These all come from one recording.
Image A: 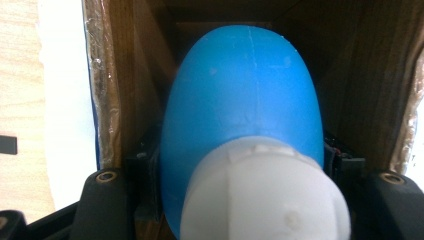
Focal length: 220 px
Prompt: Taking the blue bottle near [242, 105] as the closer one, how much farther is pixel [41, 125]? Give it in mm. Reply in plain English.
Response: Close to 173 mm.

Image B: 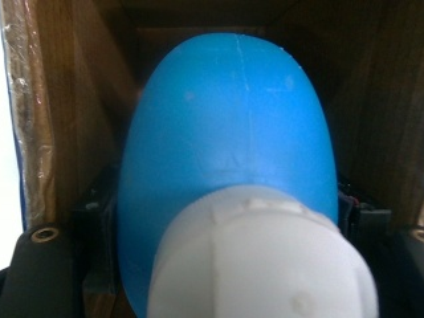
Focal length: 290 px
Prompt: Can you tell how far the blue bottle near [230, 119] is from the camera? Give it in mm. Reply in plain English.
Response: Its depth is about 69 mm.

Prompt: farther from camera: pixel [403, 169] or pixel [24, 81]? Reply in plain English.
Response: Pixel [403, 169] is the more distant one.

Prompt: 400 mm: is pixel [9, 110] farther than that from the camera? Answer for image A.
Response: No

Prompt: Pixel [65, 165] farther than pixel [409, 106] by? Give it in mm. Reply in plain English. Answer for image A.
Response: Looks like 177 mm.

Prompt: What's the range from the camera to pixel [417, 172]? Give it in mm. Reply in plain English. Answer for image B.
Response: Around 67 mm.

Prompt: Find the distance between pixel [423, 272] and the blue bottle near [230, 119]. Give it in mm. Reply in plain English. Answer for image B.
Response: Straight line: 50 mm.

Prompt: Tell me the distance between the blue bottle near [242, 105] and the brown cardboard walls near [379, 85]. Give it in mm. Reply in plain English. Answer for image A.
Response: Around 53 mm.

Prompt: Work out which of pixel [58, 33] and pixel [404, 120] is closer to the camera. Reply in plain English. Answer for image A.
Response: Pixel [404, 120], I think.

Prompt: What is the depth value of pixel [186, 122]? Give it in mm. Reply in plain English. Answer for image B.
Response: About 69 mm.

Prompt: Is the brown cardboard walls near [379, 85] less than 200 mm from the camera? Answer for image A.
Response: Yes

